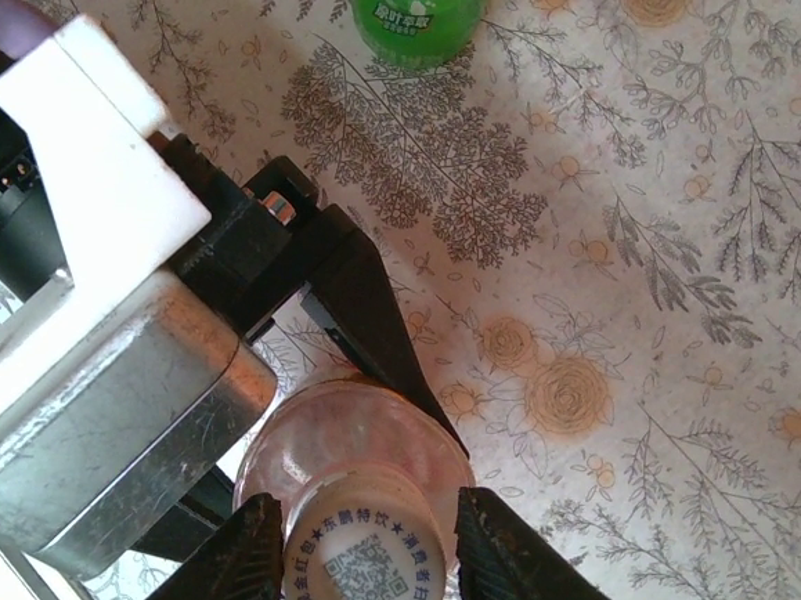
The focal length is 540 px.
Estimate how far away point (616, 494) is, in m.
0.279
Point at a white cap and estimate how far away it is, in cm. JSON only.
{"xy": [365, 570], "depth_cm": 9.2}
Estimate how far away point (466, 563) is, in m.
0.090
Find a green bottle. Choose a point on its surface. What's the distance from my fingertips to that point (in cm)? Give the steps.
Where the fingertips would meet: at (371, 517), depth ≈ 9.6 cm
Green bottle: at (411, 33), depth ≈ 24.8 cm
Ahead = object depth − fingertip depth = 24.8 − 9.6 = 15.2 cm
Right of the fingertips ≈ 2.2 cm
Down from the fingertips ≈ -17.3 cm
Straight-line distance = √(ahead² + right² + down²) = √(15.2² + 2.2² + (-17.3)²) = 23.1 cm
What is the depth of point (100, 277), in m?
0.072
